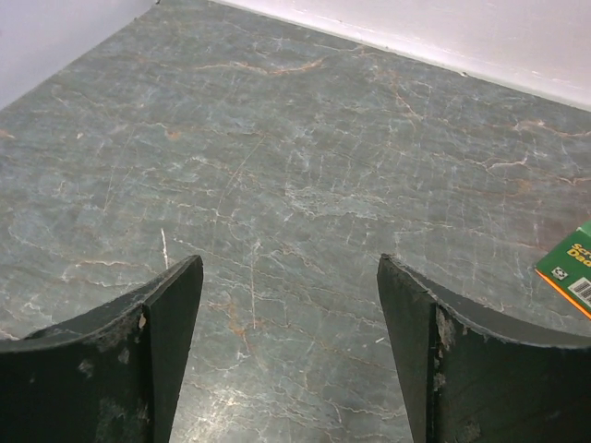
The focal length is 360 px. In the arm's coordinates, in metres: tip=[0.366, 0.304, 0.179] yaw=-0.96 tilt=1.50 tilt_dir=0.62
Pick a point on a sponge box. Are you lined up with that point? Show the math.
Sponge box: at (565, 267)
Spot straight below the gripper: (308, 364)
Error right in the picture ≈ 0.202 m
Error up in the picture ≈ 0.057 m
Picture right, in the arm's axes = (cos(yaw), sin(yaw)) = (cos(-0.96), sin(-0.96)) = (0.574, -0.819)
Picture up, in the arm's axes = (-sin(yaw), cos(yaw)) = (0.819, 0.574)
Move = error right × picture right + error up × picture up = 0.202 × (0.574, -0.819) + 0.057 × (0.819, 0.574) = (0.163, -0.133) m
Goal = tip + move = (0.366, 0.304) + (0.163, -0.133) = (0.529, 0.171) m
Distance to move = √(0.163² + (-0.133)²) = 0.210 m
Lined up (within 0.02 m)? 0.210 ≥ 0.02, so no
